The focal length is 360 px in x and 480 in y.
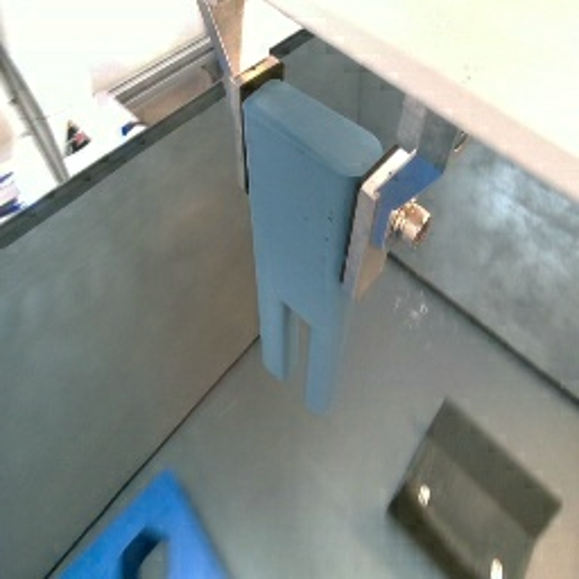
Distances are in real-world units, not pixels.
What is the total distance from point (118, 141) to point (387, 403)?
0.47m

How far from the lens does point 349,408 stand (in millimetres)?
416

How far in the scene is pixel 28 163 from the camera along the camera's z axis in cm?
47.1

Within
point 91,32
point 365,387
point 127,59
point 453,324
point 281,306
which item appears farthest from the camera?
point 127,59

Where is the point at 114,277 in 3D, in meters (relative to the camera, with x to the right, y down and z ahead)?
(-0.172, -0.011, 0.360)

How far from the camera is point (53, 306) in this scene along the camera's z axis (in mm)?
330

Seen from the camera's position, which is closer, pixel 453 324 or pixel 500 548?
pixel 500 548

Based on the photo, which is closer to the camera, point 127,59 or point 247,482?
point 247,482

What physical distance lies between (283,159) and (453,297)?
0.41 metres

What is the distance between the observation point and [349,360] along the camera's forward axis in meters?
0.44

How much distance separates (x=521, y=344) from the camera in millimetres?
434

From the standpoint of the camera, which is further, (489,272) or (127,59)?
(127,59)

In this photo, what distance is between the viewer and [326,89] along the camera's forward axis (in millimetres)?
509

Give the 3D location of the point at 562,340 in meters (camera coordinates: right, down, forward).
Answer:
(0.331, 0.043, 0.415)

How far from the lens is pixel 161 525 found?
0.31 metres

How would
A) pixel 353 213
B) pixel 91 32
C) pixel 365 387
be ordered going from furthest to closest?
pixel 91 32 > pixel 365 387 > pixel 353 213

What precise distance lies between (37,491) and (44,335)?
0.11 metres

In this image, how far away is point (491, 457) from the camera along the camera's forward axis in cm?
35.8

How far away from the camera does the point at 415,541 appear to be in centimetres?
34.6

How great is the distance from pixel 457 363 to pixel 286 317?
326 millimetres

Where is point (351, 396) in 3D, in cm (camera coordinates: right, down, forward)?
(8.2, 9.4, 42.2)

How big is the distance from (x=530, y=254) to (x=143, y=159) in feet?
1.51

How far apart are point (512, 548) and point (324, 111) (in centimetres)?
37.8
